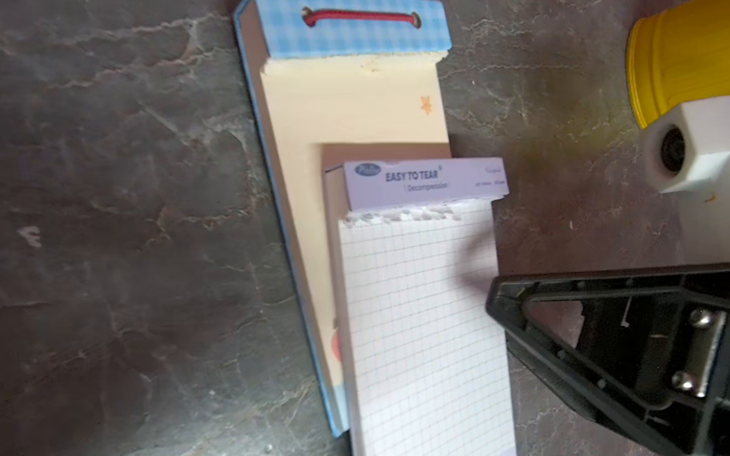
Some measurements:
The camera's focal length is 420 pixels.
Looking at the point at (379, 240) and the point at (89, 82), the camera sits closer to the point at (89, 82).
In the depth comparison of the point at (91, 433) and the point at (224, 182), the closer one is the point at (91, 433).
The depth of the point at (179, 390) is 124 millimeters.
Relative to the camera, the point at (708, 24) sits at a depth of 334 millimeters.
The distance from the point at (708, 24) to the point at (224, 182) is 364 millimeters.
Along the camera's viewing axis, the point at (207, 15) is 142 millimeters out.
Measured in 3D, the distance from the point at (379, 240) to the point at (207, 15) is 92 millimeters.
